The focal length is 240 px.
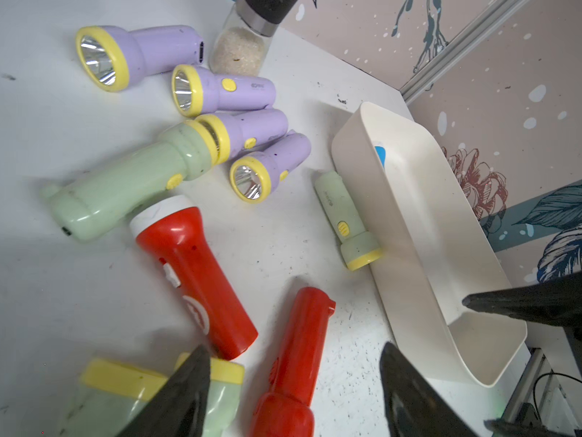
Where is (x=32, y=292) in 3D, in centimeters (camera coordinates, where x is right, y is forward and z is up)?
(-15.8, 15.2, -4.3)

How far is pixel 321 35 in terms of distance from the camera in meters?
0.557

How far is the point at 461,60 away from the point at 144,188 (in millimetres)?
861

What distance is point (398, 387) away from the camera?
79 millimetres

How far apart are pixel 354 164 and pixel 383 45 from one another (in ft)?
1.564

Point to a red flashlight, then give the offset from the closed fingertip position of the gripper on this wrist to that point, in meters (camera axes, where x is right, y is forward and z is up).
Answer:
[294, 363], offset (0.002, 0.097, -0.057)

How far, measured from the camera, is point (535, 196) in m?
0.565

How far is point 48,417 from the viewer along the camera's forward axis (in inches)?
5.44

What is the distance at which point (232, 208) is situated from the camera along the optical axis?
255mm

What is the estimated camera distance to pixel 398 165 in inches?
20.26

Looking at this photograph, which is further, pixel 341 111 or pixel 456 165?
pixel 456 165

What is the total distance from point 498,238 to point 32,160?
2.800ft

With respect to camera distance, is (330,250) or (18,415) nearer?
(18,415)

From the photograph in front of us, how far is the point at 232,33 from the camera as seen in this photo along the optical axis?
0.905ft

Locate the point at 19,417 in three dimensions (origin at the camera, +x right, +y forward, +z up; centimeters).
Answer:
(-14.4, 13.3, -9.9)

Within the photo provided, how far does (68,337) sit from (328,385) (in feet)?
0.689

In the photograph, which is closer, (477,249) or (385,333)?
(385,333)

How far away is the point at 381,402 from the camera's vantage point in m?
0.266
